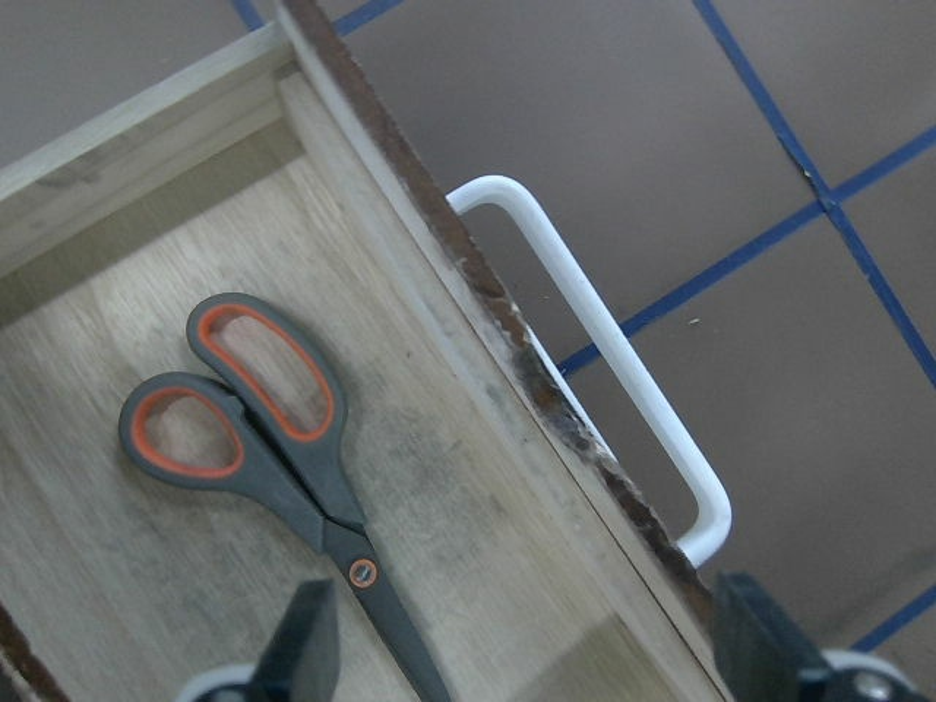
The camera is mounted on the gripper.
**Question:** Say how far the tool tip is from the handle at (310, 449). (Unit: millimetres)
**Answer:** About 124 mm.

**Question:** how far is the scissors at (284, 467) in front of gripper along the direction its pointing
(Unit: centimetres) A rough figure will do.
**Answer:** About 10 cm.

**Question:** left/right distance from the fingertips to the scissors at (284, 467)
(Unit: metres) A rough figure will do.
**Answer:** Left by 0.08 m.

